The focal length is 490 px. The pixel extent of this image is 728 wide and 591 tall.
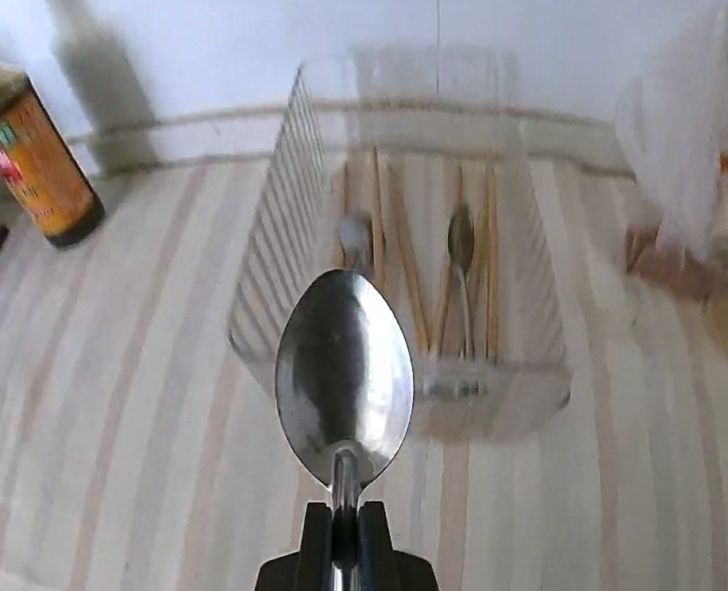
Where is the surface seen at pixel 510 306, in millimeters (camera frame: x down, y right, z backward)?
(5, 97, -314)

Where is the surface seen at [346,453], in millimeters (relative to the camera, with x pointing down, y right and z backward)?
(41, -4, -122)

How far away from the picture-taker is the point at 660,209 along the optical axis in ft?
0.999

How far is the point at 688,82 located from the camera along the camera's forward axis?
9.91 inches

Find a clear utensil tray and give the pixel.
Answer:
(528,398)

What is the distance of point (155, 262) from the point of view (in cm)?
35.7

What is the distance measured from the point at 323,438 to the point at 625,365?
24.3cm

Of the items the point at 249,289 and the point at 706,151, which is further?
the point at 706,151

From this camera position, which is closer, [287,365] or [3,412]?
[287,365]

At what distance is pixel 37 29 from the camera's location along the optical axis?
304 mm

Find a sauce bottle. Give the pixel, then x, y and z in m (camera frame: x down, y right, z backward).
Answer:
[28,160], at (-0.117, -0.251, -0.300)

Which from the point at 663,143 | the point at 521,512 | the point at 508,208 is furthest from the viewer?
the point at 508,208

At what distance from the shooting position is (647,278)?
1.058 ft

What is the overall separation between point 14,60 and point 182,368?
1.119 ft

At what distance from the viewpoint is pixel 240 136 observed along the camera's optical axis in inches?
15.96

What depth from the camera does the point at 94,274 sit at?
35.9 cm

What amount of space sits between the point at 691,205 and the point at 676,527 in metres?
0.208

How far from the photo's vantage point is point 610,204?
36.7 cm

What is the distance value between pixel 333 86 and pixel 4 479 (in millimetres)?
392

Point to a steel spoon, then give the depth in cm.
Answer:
(343, 370), 12.9 cm
